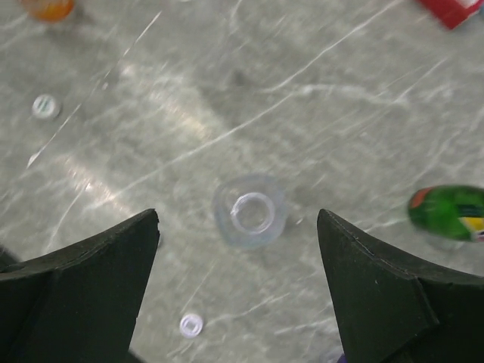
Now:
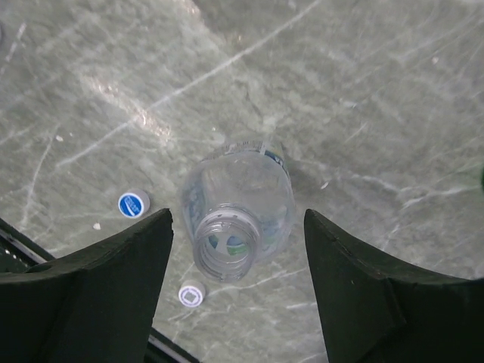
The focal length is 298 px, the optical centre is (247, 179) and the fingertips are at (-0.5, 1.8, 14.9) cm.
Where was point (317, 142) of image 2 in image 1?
[291, 189]
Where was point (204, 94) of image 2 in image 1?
[209, 155]
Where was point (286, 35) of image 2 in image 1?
[267, 117]
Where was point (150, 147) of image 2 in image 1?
[165, 193]
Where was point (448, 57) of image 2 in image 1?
[371, 132]
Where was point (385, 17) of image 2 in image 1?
[329, 108]
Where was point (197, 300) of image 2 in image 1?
[196, 329]
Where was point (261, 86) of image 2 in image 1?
[250, 150]
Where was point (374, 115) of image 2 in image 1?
[329, 169]
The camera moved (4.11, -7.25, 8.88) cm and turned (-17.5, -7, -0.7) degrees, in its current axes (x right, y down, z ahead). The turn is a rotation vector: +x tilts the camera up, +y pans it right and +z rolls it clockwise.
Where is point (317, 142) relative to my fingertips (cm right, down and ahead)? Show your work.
Match in image 1: (291, 189)
Lens distortion: small
Corrected for the turn = (291, 189) rotated by (17.5, 7, 0.7) degrees = (332, 96)
Disparity in y = 96 - 142 = -46 px
Pixels from centre = 96 - 179 = -83 px
Depth = (focal length × move down - pixels from centre × move ahead) / disparity = (298 × (-7.25) - (-83) × 8.88) / (-46) = (-2160.5 - (-737.04)) / (-46) = -1423.46 / (-46) = 30.9 cm
Right of the camera = (x - centre x) × depth / focal length = (317 - 247) × 30.9 / 298 = 7.3 cm
Down from the camera = (y - centre y) × depth / focal length = (142 - 179) × 30.9 / 298 = -3.8 cm
Offset = (right, down, depth) - fingertips = (7.3, -3.8, 30.9) - (-0.5, 1.8, 14.9) = (7.8, -5.6, 16.0) cm
Would the fingertips close on that exact spot? no
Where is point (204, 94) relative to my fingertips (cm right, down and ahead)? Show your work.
Match in image 1: (209, 155)
Lens distortion: small
Corrected for the turn = (209, 155) rotated by (17.5, 7, 0.7) degrees = (245, 58)
Disparity in x = 245 - 204 = 41 px
Pixels from centre = 245 - 247 = -2 px
Depth = (focal length × move right - pixels from centre × move ahead) / disparity = (298 × 4.11 - (-2) × 8.88) / 41 = (1224.78 - (-17.76)) / 41 = 1242.54 / 41 = 30.3 cm
Right of the camera = (x - centre x) × depth / focal length = (204 - 247) × 30.3 / 298 = -4.4 cm
Down from the camera = (y - centre y) × depth / focal length = (94 - 179) × 30.3 / 298 = -8.6 cm
Offset = (right, down, depth) - fingertips = (-4.4, -8.6, 30.3) - (-0.5, 1.8, 14.9) = (-3.9, -10.4, 15.4) cm
Would the fingertips close on that exact spot? no
